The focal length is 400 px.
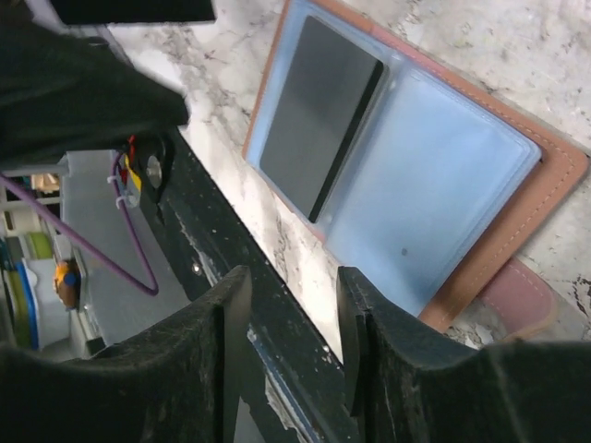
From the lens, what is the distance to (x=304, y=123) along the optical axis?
199 mm

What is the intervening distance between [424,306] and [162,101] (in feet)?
0.415

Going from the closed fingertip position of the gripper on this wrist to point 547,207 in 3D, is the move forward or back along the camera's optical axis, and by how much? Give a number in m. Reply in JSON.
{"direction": "back", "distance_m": 0.028}

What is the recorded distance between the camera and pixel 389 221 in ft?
0.552

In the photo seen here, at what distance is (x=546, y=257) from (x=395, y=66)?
0.292 ft

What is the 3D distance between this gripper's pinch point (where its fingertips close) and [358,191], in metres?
0.053

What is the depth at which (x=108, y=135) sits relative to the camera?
5.96 inches

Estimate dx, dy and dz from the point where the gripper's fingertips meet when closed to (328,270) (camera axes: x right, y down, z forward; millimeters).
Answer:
(18, 8, 69)

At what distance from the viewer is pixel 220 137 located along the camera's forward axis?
287mm

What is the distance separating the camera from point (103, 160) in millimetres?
527

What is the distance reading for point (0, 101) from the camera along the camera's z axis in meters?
0.134

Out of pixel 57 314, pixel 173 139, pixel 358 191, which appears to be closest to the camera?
pixel 358 191

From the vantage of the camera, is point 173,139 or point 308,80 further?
point 173,139

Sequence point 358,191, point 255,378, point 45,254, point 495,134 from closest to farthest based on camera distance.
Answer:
point 495,134 → point 358,191 → point 255,378 → point 45,254

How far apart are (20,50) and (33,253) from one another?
8.056 feet

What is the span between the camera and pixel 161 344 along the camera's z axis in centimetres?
7.8

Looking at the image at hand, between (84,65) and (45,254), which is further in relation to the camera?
(45,254)

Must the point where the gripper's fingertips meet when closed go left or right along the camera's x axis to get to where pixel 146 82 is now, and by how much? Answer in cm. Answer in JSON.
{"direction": "left", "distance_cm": 5.0}

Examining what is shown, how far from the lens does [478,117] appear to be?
5.15 inches

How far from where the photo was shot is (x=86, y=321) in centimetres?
77.0

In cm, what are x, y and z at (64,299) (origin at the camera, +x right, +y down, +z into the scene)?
(-43.5, 14.7, 76.8)

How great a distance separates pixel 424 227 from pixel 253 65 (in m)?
0.151

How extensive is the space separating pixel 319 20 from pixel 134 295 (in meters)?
0.439

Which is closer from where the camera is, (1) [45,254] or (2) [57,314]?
(2) [57,314]

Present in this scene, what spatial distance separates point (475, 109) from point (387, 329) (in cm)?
8.7

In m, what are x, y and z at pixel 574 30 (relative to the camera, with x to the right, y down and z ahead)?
(0.083, -0.057, 0.114)

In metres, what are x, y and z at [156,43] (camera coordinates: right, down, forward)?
(-0.119, -0.153, 0.348)
